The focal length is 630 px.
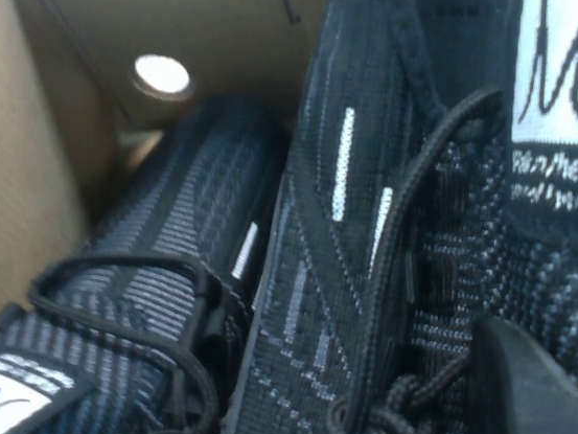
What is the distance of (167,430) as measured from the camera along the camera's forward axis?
7.15 inches

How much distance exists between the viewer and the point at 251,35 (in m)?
0.264

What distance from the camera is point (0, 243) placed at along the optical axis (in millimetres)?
242

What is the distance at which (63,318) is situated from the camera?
0.209m

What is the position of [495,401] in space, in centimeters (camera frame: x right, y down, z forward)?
(2.6, 2.3, 8.0)

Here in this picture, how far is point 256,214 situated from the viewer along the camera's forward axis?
249mm

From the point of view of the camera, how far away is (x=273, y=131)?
0.281m

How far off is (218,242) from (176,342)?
0.046 m

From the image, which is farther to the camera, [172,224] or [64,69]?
[64,69]

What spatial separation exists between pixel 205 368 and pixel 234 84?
14.1 cm

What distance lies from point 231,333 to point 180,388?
30mm

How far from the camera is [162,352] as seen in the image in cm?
19.9

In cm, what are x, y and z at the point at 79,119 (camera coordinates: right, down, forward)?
(-9.8, -4.5, 30.0)

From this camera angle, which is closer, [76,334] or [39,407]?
[39,407]

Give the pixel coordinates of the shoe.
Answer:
(379, 234)

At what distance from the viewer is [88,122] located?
307 millimetres

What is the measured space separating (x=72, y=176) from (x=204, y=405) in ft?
0.481
